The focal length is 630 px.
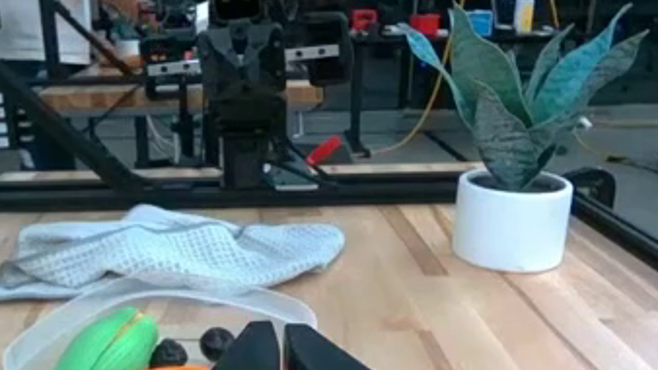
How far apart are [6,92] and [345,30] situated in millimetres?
404

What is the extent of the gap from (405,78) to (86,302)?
4.63 metres

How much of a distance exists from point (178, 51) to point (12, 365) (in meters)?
0.38

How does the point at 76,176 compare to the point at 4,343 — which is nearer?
the point at 4,343

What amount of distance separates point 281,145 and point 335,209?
10.0 centimetres

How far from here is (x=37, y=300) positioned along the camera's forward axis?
0.50m

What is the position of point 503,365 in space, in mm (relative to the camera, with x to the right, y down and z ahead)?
(116, 123, 441)

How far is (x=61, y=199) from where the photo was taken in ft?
2.40

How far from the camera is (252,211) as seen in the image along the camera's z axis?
743 mm

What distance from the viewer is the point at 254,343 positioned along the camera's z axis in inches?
3.69

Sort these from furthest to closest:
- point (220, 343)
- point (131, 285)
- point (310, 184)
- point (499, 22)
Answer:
point (499, 22) → point (310, 184) → point (131, 285) → point (220, 343)

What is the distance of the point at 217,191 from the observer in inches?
29.49

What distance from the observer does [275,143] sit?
0.76 meters

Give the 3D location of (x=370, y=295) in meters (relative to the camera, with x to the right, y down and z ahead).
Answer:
(0.033, 0.093, 0.540)

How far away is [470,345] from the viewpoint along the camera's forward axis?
46.5 centimetres

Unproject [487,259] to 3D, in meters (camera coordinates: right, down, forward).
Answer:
(0.142, 0.070, 0.602)

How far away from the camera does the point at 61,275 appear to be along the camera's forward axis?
52.4cm

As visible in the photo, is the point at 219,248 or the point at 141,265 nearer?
the point at 141,265

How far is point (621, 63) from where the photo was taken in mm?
551

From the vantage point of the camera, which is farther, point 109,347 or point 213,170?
point 213,170

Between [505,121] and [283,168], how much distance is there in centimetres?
28.8

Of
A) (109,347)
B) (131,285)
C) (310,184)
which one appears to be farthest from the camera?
(310,184)

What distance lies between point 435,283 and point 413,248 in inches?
3.12
